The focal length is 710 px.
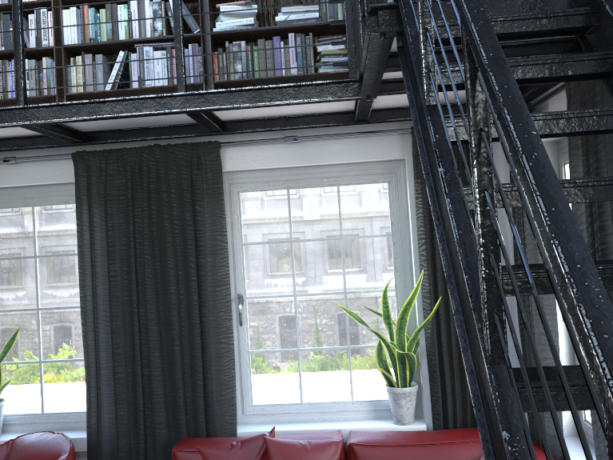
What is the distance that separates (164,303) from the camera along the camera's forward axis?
14.2ft

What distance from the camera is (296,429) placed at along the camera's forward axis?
4.35 meters

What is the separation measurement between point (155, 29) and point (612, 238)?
2.78 m

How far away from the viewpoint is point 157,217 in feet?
14.2

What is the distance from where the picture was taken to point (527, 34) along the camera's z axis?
222cm

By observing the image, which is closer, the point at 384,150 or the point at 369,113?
the point at 369,113

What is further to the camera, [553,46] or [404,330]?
[404,330]

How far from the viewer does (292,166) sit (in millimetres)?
4465

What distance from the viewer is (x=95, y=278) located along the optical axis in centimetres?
430

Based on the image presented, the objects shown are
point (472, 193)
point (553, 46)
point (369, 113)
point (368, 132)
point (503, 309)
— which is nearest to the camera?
point (503, 309)

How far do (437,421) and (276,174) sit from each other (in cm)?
177

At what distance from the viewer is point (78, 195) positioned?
4.35 meters

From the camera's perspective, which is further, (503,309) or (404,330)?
(404,330)

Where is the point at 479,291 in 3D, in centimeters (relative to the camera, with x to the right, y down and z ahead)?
(31, 11, 131)

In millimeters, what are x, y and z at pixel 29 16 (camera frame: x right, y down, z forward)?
(-1680, -1296, 4172)

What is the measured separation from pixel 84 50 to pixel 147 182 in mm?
904

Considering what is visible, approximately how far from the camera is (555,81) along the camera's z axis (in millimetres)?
2040

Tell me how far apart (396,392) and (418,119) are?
261cm

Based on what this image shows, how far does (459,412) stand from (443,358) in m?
0.34

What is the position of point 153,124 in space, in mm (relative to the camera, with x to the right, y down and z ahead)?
(-937, -644, 4261)

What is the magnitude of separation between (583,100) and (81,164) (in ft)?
9.62

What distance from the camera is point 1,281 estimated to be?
15.1ft

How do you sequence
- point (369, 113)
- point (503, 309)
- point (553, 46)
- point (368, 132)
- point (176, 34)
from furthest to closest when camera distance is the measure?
1. point (368, 132)
2. point (369, 113)
3. point (176, 34)
4. point (553, 46)
5. point (503, 309)
